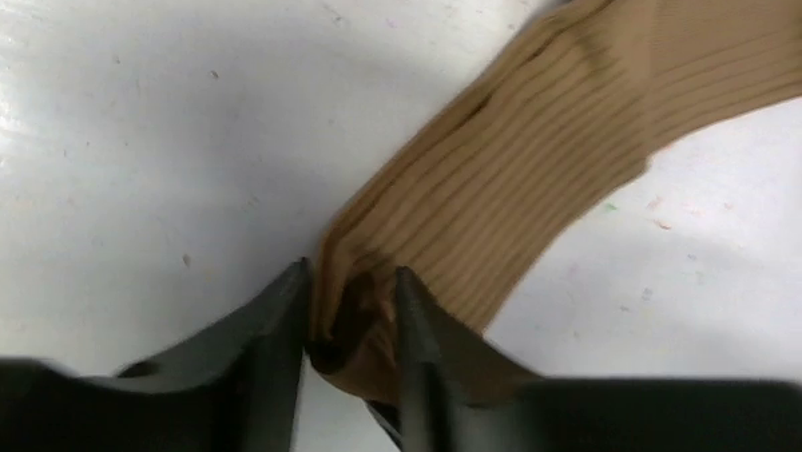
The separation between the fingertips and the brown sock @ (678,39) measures 15 cm.
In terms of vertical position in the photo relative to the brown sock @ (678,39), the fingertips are further down.
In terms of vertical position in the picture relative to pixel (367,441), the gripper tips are further up.
